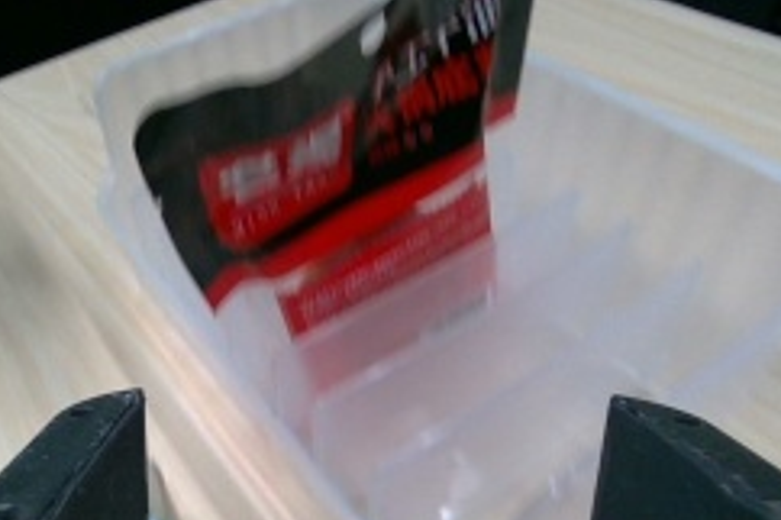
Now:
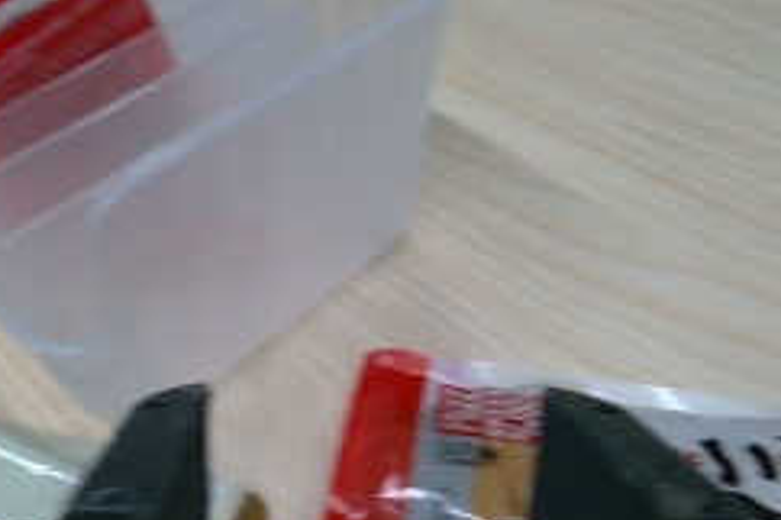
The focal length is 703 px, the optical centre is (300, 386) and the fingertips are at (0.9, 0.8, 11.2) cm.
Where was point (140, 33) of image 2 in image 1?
[475, 241]
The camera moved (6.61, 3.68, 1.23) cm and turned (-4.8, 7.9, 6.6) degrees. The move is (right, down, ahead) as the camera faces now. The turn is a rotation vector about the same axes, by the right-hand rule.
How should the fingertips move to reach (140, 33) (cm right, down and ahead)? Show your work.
In image 1: (475, 241)
Lens distortion: small
Without the rotation = (475, 241) rotated by (4.8, -7.9, -6.6) degrees = (357, 169)
Shift in x = 357 - 140 = 217 px
Pixels from centre = 357 - 300 = 57 px
Depth = (focal length * move right - pixels from centre * move ahead) / shift = (703 * 6.61 - 57 * 1.23) / 217 = (4646.83 - 70.11) / 217 = 4576.72 / 217 = 21.1 cm
Right of the camera = (x - centre x) * depth / focal length = (140 - 300) * 21.1 / 703 = -4.8 cm
Down from the camera = (y - centre y) * depth / focal length = (33 - 386) * 21.1 / 703 = -10.6 cm
From the fingertips = (right, down, depth) - fingertips = (-4.8, -10.6, 21.1) - (0.9, 0.8, 11.2) = (-5.7, -11.4, 9.9) cm
Between the fingers? no
